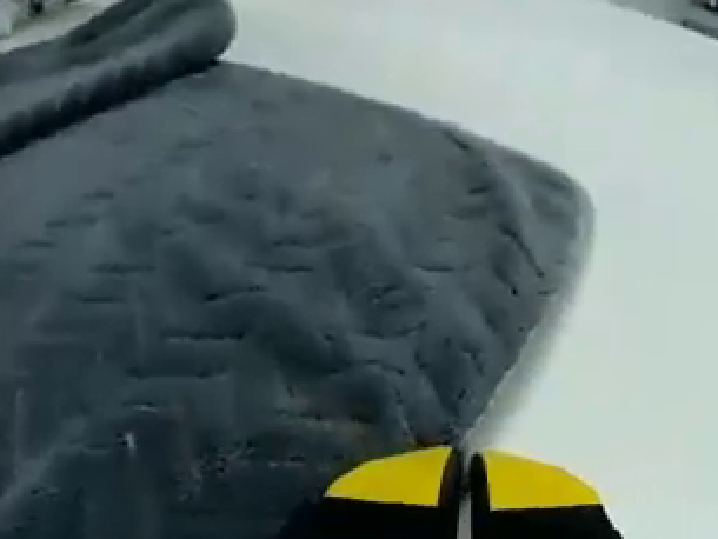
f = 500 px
the surface at (330, 410) distance from viewpoint = 13 cm
the surface at (102, 302) depth = 16 cm
the surface at (570, 342) distance to camera = 15 cm
the surface at (137, 60) vs the surface at (114, 283) nearer camera = the surface at (114, 283)
measured distance the surface at (137, 203) to the surface at (596, 180) = 23 cm
3D dist the surface at (570, 342) to the surface at (330, 410) = 8 cm
estimated depth of the surface at (137, 203) = 21 cm
